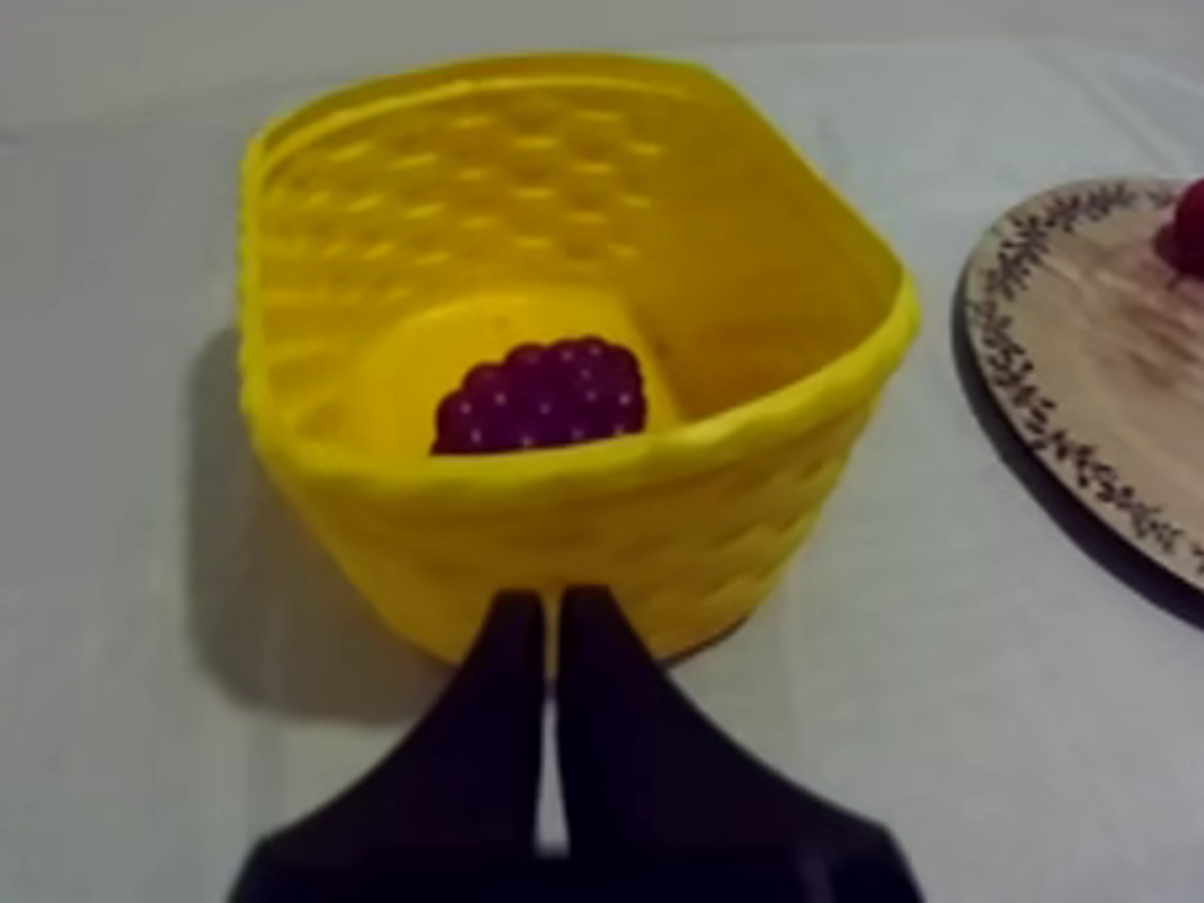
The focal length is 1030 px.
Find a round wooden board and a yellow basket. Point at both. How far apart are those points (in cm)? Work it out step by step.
Round wooden board: pixel (1170, 394), depth ≈ 39.6 cm
Yellow basket: pixel (508, 200), depth ≈ 44.6 cm
Offset in the image plane ≈ 30.9 cm
Depth offset = 44.6 − 39.6 = 5.0 cm
Distance = √(offset in the image plane² + depth offset²) = √(30.9² + 5.0²) = 31.3 cm
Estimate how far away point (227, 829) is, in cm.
28.5
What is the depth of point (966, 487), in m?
0.372
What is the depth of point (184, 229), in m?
0.537
